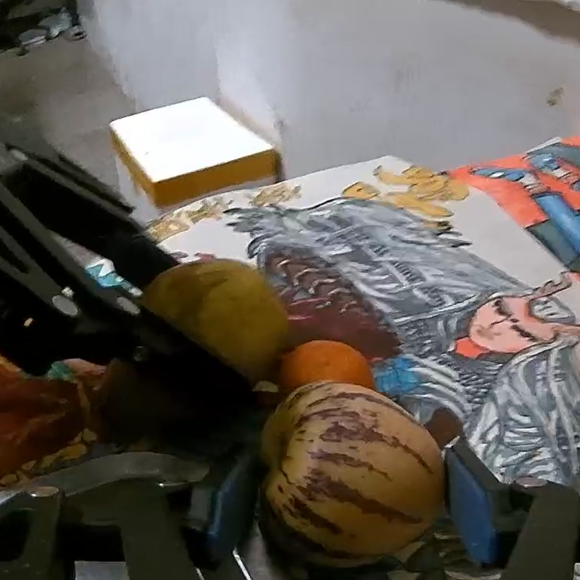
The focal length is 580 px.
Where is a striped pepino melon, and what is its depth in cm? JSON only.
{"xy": [351, 485], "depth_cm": 12.1}
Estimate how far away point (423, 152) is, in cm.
59.9
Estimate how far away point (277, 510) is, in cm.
12.6
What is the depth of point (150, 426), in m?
0.183
